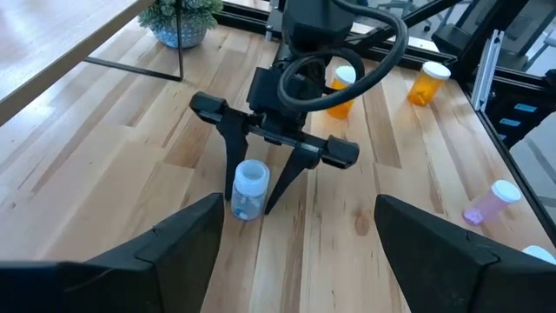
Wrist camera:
**Question:** Determine the left-right offset of the white cap at (252, 178) from the fingertips. Give it in cm. Round it.
**Answer:** 4cm to the left

**Question:** Is the pink bottle left or right of the robot hand?
**Answer:** right

**Question:** how far do I still have to push forward to be even with the white cap at (252, 178)
Give it in cm. Round it.
**Answer:** 15cm

**Question:** By how much should the gripper move forward to bring its tips level with the pink bottle in cm? Round it.
**Answer:** 18cm

